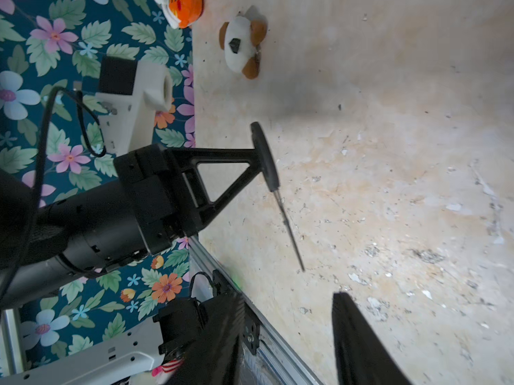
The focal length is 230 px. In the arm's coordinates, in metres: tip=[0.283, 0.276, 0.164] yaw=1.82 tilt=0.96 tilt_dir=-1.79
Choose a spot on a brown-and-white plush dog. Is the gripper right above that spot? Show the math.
Brown-and-white plush dog: at (243, 45)
Spot straight below the gripper: (431, 230)
Gap right in the picture ~ -0.241 m
Gap up in the picture ~ 0.203 m
Picture right, in the arm's axes = (cos(yaw), sin(yaw)) = (cos(1.82), sin(1.82)) = (-0.247, 0.969)
Picture up, in the arm's axes = (-sin(yaw), cos(yaw)) = (-0.969, -0.247)
Move = gap right * picture right + gap up * picture up = -0.241 * (-0.247, 0.969) + 0.203 * (-0.969, -0.247) = (-0.137, -0.284) m
Goal = tip + move = (0.283, 0.276) + (-0.137, -0.284) = (0.146, -0.008) m
Distance to move = sqrt((-0.137)**2 + (-0.284)**2) = 0.315 m
Lined up (within 0.02 m)? 0.315 >= 0.02, so no
